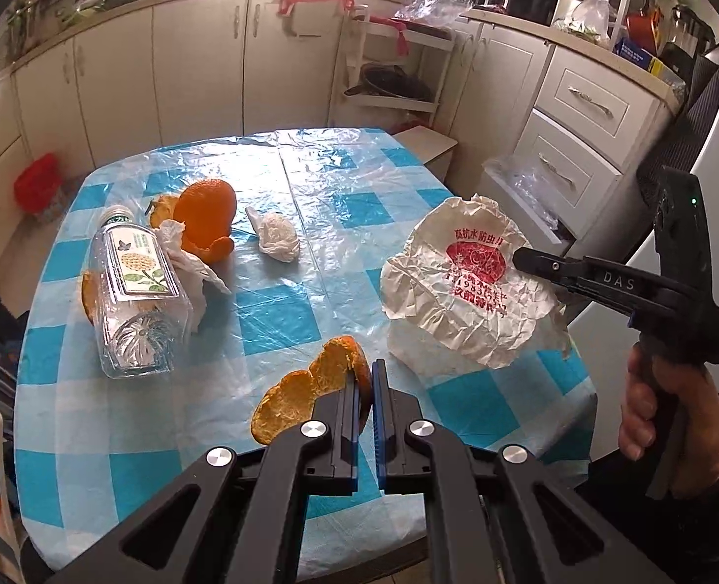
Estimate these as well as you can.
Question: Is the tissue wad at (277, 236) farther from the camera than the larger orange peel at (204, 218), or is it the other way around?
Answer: The tissue wad

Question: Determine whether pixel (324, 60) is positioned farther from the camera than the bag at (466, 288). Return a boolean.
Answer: True

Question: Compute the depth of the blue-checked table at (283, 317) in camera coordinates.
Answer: 21.7cm

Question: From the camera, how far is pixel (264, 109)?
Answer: 104.7cm

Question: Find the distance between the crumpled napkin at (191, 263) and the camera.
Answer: 17.9cm

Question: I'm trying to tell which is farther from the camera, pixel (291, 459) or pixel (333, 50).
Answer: Pixel (333, 50)

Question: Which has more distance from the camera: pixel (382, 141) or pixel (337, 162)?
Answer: Pixel (382, 141)

